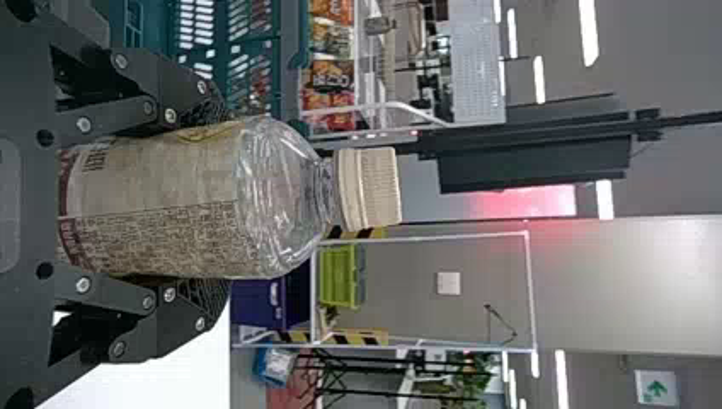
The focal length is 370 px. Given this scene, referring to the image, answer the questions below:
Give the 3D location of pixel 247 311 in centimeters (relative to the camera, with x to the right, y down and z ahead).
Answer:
(-58.1, 52.9, 180.4)

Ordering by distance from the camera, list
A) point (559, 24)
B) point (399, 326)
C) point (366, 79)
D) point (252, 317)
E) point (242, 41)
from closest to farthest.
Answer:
point (242, 41)
point (366, 79)
point (252, 317)
point (399, 326)
point (559, 24)

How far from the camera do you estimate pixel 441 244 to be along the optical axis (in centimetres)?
218.6

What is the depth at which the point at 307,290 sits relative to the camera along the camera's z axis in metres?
2.137

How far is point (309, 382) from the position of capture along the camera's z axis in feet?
9.233

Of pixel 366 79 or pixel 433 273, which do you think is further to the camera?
pixel 433 273

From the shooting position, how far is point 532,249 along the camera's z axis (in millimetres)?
2049

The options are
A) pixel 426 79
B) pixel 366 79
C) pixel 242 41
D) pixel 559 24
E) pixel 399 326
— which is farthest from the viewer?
pixel 426 79

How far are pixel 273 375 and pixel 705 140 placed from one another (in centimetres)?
304.0

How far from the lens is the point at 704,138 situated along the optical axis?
89.73 inches

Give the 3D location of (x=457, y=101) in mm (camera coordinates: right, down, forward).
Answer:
(369, -413, 1501)

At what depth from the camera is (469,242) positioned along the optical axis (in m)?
2.144

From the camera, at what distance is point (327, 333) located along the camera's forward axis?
206.1 cm

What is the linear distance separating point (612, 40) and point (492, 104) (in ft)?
9.773

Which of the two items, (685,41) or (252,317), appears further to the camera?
(685,41)

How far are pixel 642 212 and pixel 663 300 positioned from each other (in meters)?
1.382

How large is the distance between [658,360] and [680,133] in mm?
1664

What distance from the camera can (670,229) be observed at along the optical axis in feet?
6.200

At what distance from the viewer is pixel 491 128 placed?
1.462 m

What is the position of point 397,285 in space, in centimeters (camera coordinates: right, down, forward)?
(18.7, 49.5, 222.3)

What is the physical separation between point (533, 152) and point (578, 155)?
163 millimetres

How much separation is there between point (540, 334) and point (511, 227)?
0.597 m

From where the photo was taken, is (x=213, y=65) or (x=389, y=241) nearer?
(x=213, y=65)
